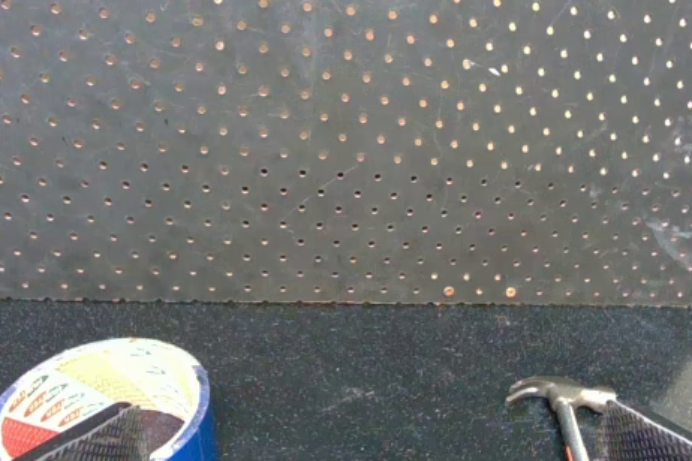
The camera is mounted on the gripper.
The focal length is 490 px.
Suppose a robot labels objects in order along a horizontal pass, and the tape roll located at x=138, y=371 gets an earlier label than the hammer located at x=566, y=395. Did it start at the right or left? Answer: left
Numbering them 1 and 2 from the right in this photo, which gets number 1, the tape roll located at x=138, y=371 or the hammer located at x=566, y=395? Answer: the hammer
